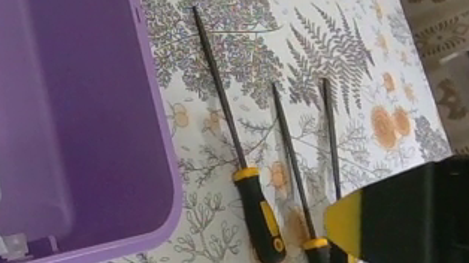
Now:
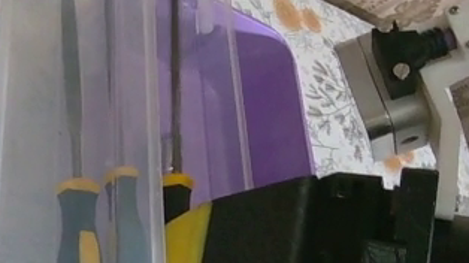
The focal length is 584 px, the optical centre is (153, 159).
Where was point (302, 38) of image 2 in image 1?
out of view
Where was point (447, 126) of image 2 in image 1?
moved
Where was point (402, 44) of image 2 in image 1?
moved
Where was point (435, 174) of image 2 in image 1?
moved
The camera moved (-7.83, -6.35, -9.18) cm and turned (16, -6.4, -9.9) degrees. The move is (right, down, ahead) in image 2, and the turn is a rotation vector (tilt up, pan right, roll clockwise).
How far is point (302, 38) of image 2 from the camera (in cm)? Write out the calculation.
Same point in image 1: out of view, so can't triangulate
Depth ≈ 56.5 cm
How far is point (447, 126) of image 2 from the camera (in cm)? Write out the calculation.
Same point in image 1: it moved, so can't triangulate
Depth ≈ 19.6 cm
